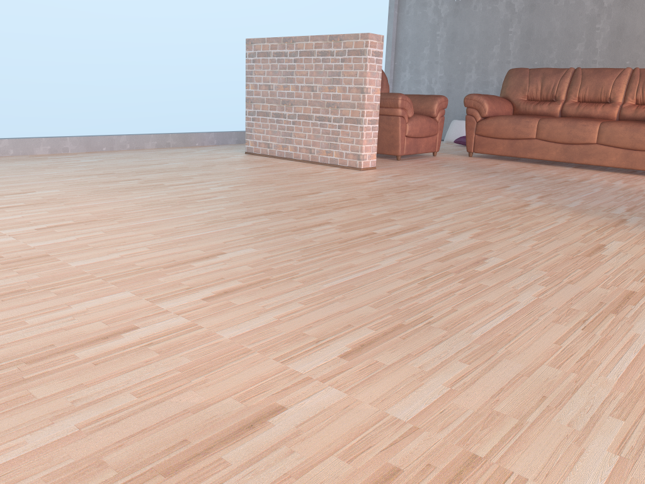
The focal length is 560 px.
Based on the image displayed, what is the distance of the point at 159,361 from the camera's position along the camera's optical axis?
125 cm

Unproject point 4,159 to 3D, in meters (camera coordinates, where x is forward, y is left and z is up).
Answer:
(4.36, 2.48, 0.64)

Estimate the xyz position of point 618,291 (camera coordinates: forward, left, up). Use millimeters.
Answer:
(1849, -979, -164)

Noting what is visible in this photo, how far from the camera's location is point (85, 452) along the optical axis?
935 mm

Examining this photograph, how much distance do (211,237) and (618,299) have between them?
1520mm

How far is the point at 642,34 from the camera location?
623cm

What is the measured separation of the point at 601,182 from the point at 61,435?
4430 mm

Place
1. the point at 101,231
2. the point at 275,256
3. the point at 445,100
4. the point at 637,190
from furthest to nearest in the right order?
the point at 445,100 > the point at 637,190 > the point at 101,231 > the point at 275,256

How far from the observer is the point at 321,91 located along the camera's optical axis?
15.3ft

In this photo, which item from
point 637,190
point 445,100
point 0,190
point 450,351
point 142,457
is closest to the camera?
point 142,457

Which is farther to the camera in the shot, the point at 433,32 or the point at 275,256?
the point at 433,32

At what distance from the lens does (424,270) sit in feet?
6.55

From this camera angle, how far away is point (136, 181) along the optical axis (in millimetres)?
3595

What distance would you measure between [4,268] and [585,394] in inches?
68.8

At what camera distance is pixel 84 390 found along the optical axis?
3.69 feet

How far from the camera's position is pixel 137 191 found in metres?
3.25

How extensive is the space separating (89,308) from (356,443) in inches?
35.7

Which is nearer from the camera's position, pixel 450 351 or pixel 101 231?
pixel 450 351

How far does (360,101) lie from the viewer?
4.43 metres

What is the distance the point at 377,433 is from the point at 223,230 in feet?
5.13

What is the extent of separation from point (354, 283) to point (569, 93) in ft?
16.5

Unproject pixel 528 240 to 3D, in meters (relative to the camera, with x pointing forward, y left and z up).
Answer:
(2.48, -0.92, 0.01)

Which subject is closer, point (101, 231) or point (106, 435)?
point (106, 435)
